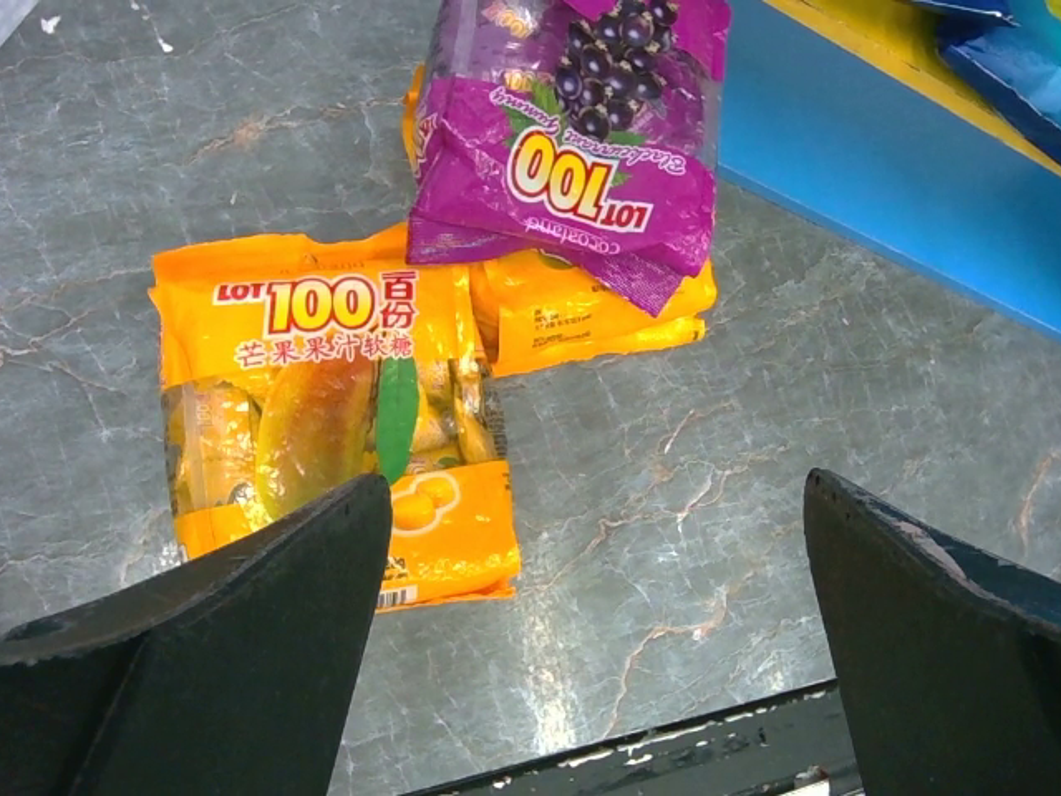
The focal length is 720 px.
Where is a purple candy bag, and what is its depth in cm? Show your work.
Pixel: (574, 83)
Edges: (416, 137), (715, 159)
Apparent span = √((715 − 416)² + (159 − 137)²) = 300 px
True span ≈ 13.0 cm
Depth = focal length × true span / apparent span = 720 × 13.0 / 300 = 31.2 cm
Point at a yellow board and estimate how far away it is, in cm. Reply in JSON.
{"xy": [887, 32], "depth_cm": 35.0}
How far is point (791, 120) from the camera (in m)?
0.495
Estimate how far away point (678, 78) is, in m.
0.320
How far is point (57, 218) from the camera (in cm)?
32.6
